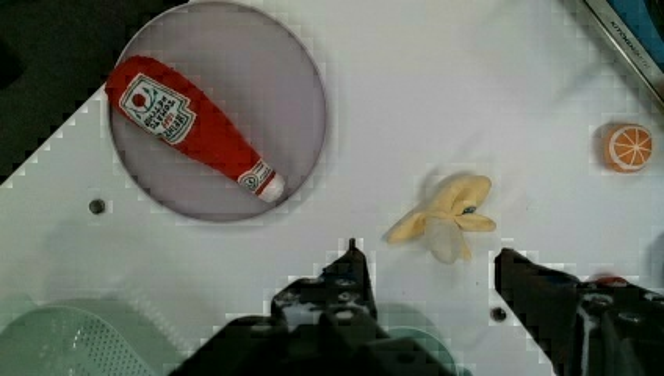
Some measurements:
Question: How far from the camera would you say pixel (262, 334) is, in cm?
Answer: 10.2 centimetres.

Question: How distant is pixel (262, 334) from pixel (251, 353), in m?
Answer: 0.007 metres.

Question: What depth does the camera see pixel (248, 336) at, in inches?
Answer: 4.0 inches.

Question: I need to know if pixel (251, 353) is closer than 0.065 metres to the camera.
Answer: No.

